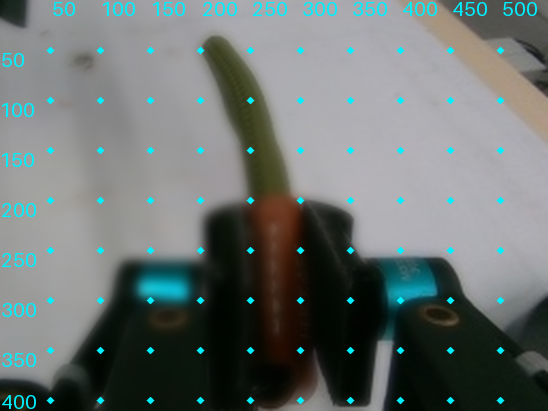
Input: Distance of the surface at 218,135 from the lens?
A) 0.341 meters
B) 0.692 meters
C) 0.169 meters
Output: A)
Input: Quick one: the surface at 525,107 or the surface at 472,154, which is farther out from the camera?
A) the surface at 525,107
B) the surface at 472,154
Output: A)
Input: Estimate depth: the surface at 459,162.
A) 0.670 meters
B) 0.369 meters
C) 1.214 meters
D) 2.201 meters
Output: B)
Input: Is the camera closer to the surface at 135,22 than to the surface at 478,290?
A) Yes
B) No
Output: B)
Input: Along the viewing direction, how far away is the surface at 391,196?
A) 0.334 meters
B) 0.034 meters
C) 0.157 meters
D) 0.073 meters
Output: A)
